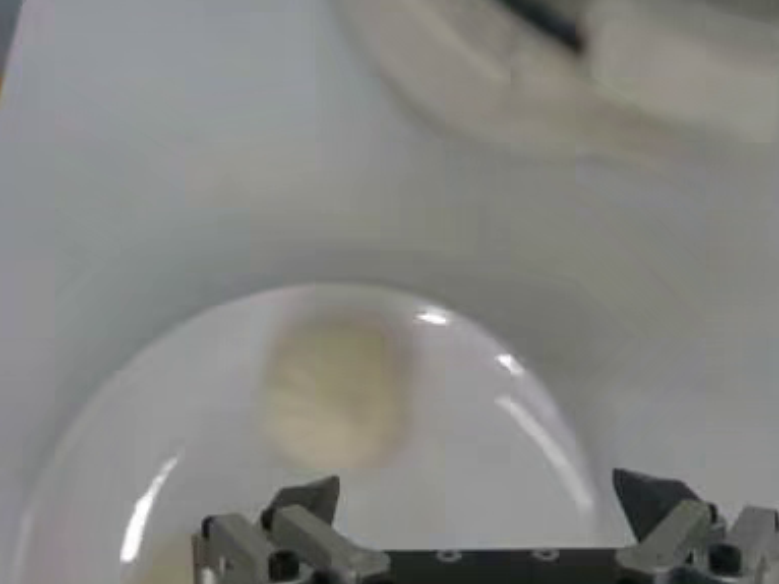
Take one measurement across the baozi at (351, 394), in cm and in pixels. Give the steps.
True size ≈ 8.3 cm
Opposite edges: (262, 389), (408, 398)
Size in the image = √((408 - 262)² + (398 - 389)²) = 146 px
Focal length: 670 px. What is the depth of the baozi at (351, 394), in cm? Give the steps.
Distance from the camera = focal length · true size / size in the image = 670 · 8.3 / 146 = 38.1 cm
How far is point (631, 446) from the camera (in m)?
0.44
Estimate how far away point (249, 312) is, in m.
0.35
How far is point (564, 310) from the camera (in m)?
0.43
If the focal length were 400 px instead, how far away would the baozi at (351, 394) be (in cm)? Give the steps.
Distance from the camera = focal length · true size / size in the image = 400 · 8.3 / 146 = 22.7 cm
